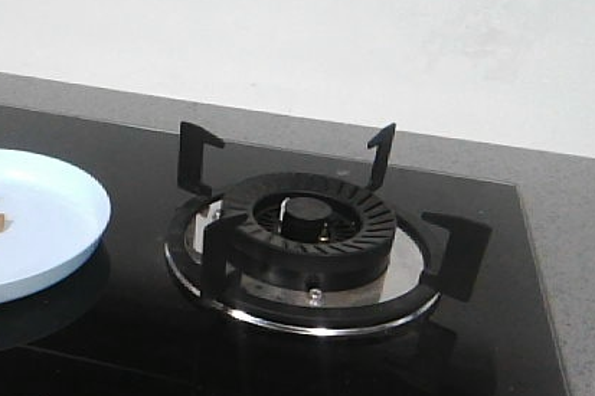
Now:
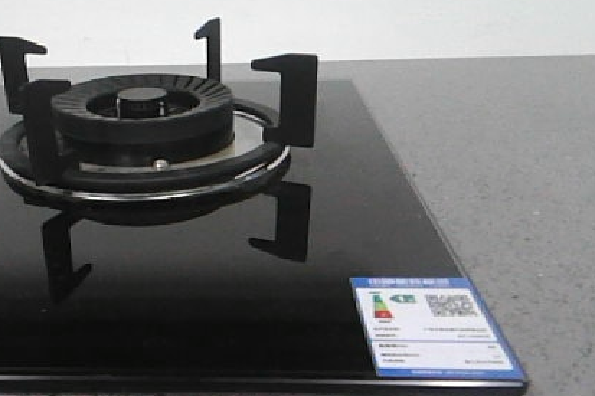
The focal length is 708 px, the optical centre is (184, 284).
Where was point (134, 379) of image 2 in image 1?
out of view
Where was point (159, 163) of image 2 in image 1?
[313, 292]
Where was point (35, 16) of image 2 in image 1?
[209, 56]
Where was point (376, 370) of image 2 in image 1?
out of view
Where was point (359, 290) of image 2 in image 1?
out of view
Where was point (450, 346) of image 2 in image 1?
out of view
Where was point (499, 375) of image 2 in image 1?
out of view
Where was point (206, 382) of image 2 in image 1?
out of view
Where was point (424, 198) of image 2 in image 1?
[571, 379]
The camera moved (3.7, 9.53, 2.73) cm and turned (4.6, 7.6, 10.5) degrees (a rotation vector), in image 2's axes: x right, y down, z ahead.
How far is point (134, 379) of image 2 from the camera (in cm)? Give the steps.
Match in image 1: out of view, so can't triangulate
Estimated depth ≈ 23.6 cm
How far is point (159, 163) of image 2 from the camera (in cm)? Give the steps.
Match in image 1: (313, 292)
Lens distortion: small
With the camera's turn undone = (313, 292) rotated by (-4.6, -7.6, -10.5) degrees = (223, 333)
Parallax in y = 333 - 163 = 170 px
Pixels from centre = 333 - 284 = 49 px
Depth = (focal length × move down - pixels from centre × move ahead) / parallax = (708 × 9.53 - 49 × 2.73) / 170 = (6747.24 - 133.77) / 170 = 6613.47 / 170 = 38.9 cm
